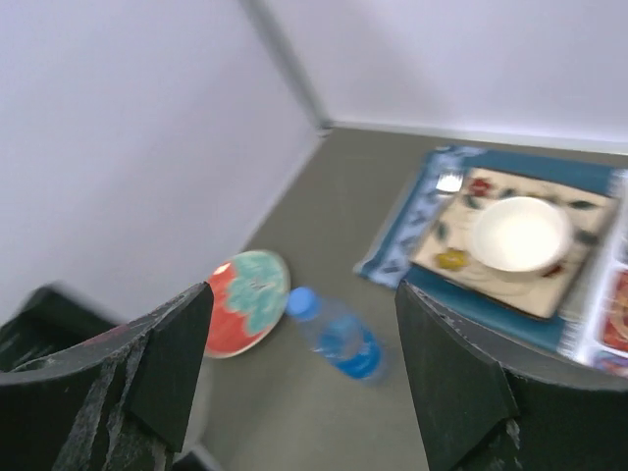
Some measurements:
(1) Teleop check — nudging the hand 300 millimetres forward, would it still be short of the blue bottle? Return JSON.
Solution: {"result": false}
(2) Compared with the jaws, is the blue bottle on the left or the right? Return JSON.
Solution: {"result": "right"}
